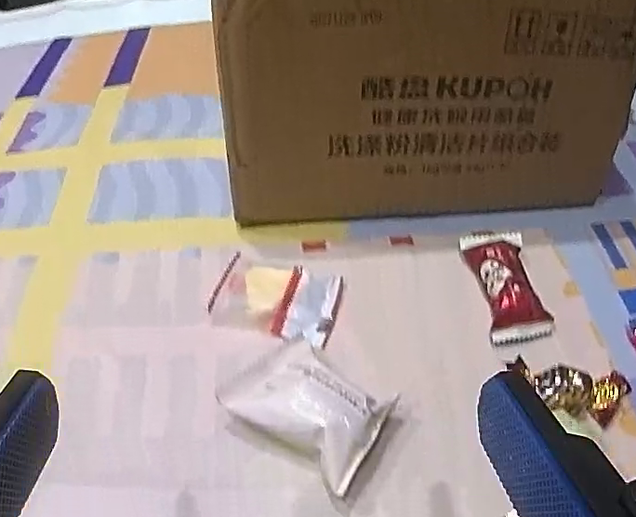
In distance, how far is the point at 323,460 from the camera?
0.21m

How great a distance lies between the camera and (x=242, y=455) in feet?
0.74

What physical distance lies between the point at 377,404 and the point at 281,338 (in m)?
0.07

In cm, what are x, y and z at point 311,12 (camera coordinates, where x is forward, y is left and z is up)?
(23.2, 0.1, 10.6)

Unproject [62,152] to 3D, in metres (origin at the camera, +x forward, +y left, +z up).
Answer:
(0.379, 0.183, 0.075)

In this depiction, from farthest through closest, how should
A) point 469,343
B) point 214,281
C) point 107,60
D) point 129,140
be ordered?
point 107,60 → point 129,140 → point 214,281 → point 469,343

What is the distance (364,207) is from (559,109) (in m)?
0.12

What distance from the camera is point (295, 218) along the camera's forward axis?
321 millimetres

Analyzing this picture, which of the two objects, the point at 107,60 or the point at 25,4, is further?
the point at 25,4

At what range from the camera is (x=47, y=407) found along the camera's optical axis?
0.331ft

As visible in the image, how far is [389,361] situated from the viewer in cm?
26.2

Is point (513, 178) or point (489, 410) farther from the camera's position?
point (513, 178)

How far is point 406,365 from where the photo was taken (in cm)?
26.0

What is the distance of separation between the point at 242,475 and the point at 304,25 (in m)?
0.19

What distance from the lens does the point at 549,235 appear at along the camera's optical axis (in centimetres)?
32.3

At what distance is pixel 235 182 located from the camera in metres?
0.30

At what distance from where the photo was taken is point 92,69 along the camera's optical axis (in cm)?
47.5

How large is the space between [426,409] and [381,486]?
42mm

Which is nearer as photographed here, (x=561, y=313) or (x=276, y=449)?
(x=276, y=449)

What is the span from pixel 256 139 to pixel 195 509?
0.17 meters

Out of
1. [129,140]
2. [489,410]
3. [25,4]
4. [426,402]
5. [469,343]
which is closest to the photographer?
[489,410]

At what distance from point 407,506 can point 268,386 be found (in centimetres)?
7.5

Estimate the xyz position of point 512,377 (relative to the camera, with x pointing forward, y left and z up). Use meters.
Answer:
(0.108, -0.039, -0.024)
